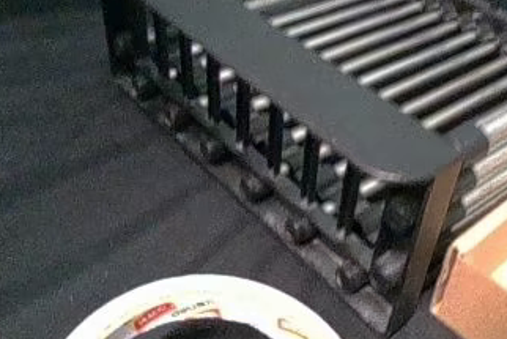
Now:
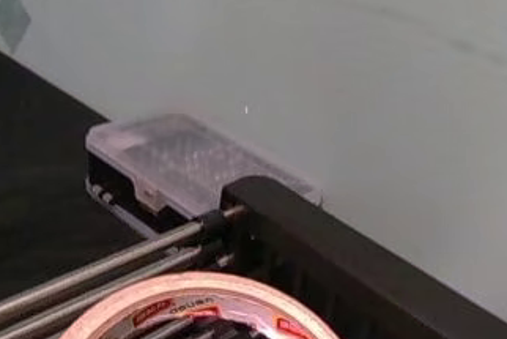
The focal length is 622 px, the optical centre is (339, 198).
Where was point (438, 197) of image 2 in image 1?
out of view
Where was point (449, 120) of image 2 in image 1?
out of view
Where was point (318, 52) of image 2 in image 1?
out of view
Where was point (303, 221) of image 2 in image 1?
out of view
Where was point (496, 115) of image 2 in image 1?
out of view
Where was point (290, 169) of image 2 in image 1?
out of view
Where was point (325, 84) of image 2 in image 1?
out of view
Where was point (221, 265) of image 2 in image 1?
out of view
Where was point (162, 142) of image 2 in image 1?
out of view
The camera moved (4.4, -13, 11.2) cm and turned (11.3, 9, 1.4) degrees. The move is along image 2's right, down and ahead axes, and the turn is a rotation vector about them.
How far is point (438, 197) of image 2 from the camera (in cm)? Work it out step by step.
Match in image 1: out of view, so can't triangulate
Depth by eye ~ 38.2 cm
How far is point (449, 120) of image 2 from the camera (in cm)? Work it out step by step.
Match in image 1: out of view, so can't triangulate
Depth by eye ~ 36.1 cm
